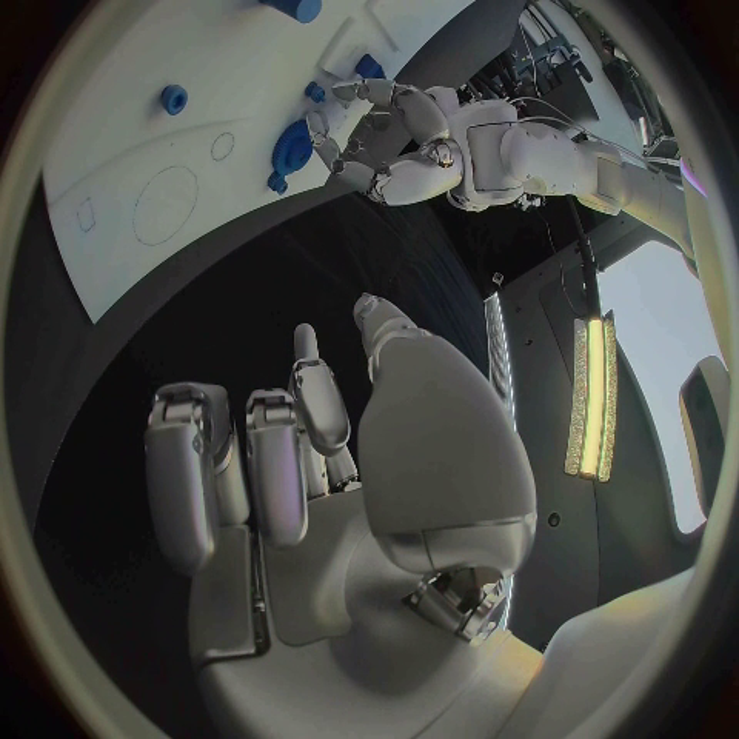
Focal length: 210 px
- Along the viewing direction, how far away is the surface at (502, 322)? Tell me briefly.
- Somewhere near 243.3cm.
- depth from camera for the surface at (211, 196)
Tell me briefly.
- Roughly 14.6cm from the viewpoint.
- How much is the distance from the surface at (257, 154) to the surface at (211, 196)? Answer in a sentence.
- That's roughly 5.9cm.
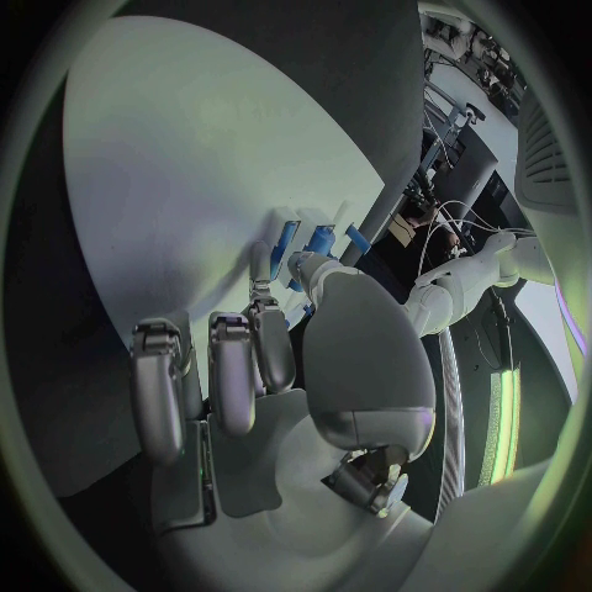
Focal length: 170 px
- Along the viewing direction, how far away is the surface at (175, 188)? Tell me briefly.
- Somewhere near 5.5cm.
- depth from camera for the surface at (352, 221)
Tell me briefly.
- Roughly 24.3cm from the viewpoint.
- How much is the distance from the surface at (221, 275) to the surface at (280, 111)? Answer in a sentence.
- That's roughly 9.3cm.
